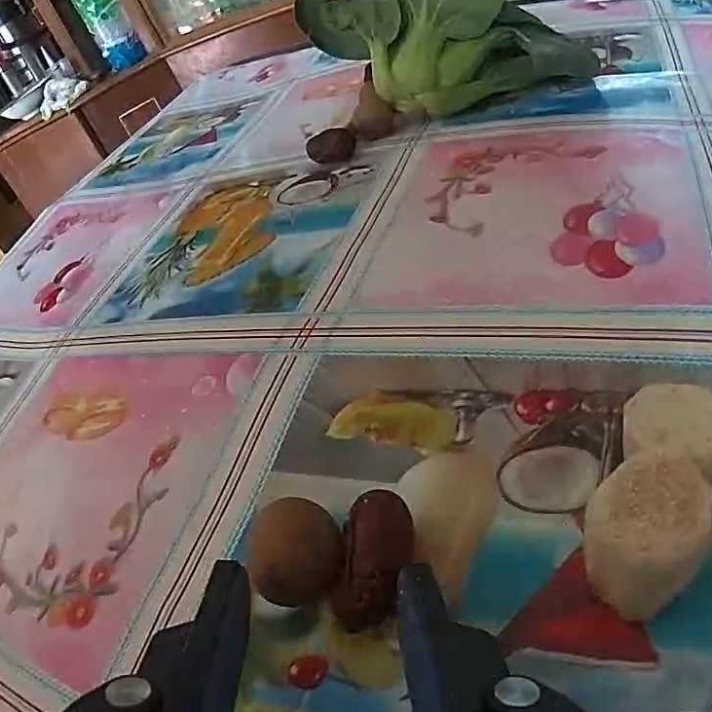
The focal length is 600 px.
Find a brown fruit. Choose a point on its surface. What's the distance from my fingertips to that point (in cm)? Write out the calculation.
Where the fingertips would meet: pixel (327, 588), depth ≈ 12.9 cm
Brown fruit: pixel (293, 556), depth ≈ 12.5 cm
Ahead = object depth - fingertip depth = 12.5 - 12.9 = -0.4 cm
Right of the fingertips ≈ -0.7 cm
Down from the fingertips ≈ -0.8 cm
Straight-line distance = √(ahead² + right² + down²) = √((-0.4)² + (-0.7)² + (-0.8)²) = 1.1 cm
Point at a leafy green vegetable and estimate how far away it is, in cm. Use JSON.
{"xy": [439, 33], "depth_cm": 24.3}
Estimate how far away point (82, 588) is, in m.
0.163
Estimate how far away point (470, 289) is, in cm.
18.3
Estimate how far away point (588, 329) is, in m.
0.154
